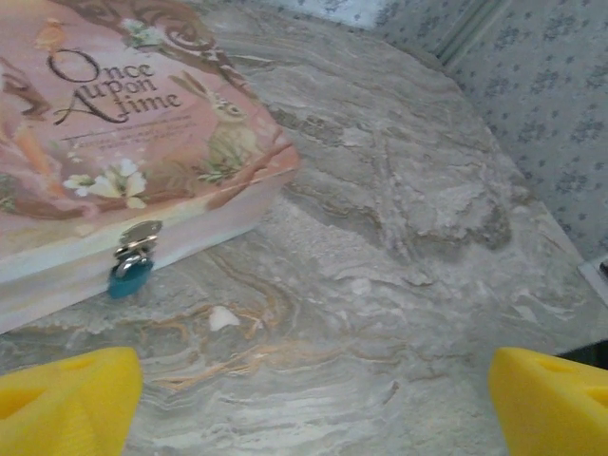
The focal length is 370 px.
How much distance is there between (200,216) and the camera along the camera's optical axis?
225 millimetres

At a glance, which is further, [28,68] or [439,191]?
[439,191]

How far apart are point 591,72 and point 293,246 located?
608 mm

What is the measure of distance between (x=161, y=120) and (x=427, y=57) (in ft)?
2.128

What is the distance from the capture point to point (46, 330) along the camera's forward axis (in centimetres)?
21.5

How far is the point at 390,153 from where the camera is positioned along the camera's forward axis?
0.481m

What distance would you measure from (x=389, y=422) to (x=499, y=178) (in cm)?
45.2

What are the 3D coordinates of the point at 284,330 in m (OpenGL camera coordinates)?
(-0.018, -0.078, -0.285)

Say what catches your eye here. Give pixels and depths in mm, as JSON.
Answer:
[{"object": "metal clasp", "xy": [138, 237], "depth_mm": 195}, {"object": "padlock", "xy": [130, 277], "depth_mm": 217}, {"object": "pink box", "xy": [142, 123], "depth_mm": 217}]

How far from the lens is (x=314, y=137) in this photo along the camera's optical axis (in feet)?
1.396

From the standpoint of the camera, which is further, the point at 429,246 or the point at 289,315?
the point at 429,246

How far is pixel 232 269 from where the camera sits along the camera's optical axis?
29.1 cm

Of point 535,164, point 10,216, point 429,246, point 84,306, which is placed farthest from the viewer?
point 535,164

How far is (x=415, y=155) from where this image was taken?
507 mm

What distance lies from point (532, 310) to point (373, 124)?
30.4cm

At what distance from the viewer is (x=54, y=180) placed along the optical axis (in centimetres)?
17.6

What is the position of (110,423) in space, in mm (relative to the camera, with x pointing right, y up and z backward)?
(-44, -43, -82)

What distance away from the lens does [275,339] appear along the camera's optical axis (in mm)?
278
